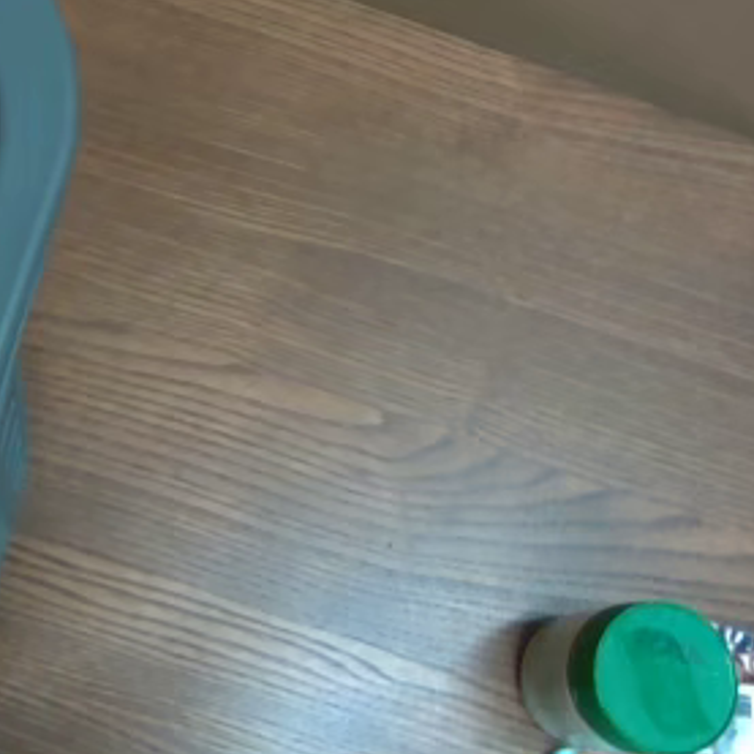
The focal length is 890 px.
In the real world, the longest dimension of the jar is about 3.8 inches.
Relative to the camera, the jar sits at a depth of 14.8 inches.
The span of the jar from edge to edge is 2.4 inches.
